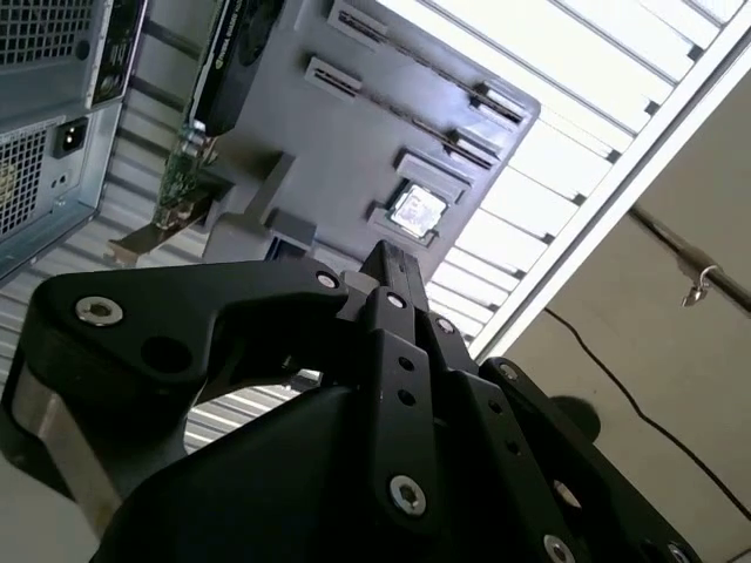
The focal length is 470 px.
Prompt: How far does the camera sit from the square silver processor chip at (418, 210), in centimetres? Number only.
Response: 35.4

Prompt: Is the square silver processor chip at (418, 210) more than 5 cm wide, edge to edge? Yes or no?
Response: No

